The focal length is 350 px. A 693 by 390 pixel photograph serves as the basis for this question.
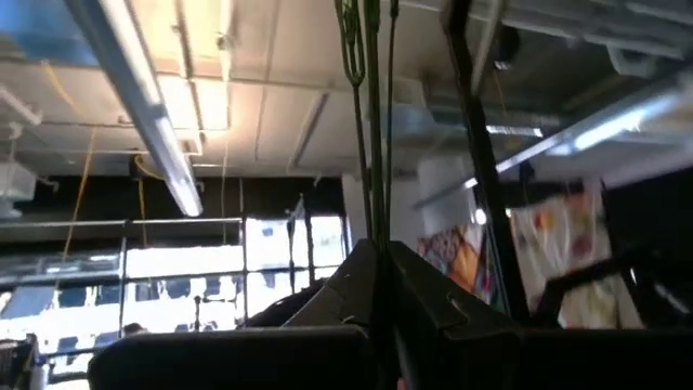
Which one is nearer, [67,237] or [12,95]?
[12,95]

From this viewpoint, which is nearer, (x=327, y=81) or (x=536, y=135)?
(x=327, y=81)

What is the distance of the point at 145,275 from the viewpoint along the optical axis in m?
4.01

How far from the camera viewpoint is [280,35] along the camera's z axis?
248.3cm

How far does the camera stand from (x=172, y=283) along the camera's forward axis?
404.0cm

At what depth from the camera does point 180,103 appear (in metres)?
3.05

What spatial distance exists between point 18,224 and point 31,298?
84.2cm

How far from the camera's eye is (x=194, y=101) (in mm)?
3043

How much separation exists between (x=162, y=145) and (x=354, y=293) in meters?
2.57

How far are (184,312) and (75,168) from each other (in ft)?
6.95

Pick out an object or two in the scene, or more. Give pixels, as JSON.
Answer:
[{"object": "stems", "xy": [375, 121]}]

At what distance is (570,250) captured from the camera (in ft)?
7.22

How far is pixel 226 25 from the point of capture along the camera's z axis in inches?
91.41

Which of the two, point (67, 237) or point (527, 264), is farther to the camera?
point (67, 237)

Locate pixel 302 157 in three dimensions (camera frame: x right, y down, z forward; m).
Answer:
(-0.594, -0.510, 4.405)

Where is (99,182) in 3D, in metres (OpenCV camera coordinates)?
(-3.043, -0.192, 4.210)

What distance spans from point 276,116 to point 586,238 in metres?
2.75

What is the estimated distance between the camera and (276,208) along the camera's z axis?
4.78 metres
